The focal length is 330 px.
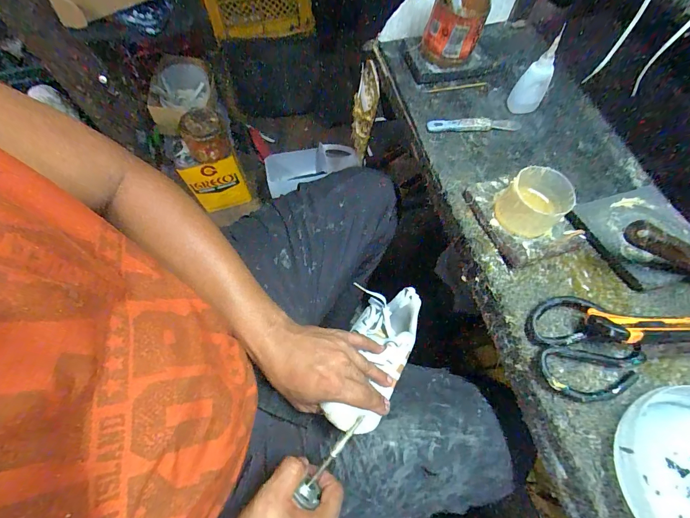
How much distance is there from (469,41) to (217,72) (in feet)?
2.581

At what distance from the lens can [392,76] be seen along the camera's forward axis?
544 mm

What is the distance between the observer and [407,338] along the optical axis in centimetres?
43.6

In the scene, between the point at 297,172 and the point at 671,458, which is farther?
the point at 297,172

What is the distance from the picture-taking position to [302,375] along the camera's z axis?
0.324 m

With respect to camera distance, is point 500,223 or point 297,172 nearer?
point 500,223

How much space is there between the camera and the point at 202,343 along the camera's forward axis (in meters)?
0.299

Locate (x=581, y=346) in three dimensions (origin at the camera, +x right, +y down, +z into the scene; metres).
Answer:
(0.237, 0.088, 0.332)

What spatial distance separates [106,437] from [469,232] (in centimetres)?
39.4

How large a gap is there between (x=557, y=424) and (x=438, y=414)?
0.405 feet

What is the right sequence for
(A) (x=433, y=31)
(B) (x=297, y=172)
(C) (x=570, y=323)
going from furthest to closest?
(B) (x=297, y=172)
(A) (x=433, y=31)
(C) (x=570, y=323)

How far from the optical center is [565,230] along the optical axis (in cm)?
39.5

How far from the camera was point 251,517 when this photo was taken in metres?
0.272

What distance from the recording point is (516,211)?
0.367 m

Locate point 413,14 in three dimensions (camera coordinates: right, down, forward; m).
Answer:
(0.104, -0.373, 0.505)

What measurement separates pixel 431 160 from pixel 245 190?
0.760 meters

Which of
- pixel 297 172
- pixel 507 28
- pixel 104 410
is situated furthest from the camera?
pixel 297 172

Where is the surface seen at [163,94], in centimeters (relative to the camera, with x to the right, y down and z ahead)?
(-48.7, -44.1, 88.8)

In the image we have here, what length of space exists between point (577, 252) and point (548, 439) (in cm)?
20.6

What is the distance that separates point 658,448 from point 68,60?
113.8cm

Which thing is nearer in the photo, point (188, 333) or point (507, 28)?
point (188, 333)

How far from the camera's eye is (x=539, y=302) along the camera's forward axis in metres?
0.360

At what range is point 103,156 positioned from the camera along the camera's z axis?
0.989 ft
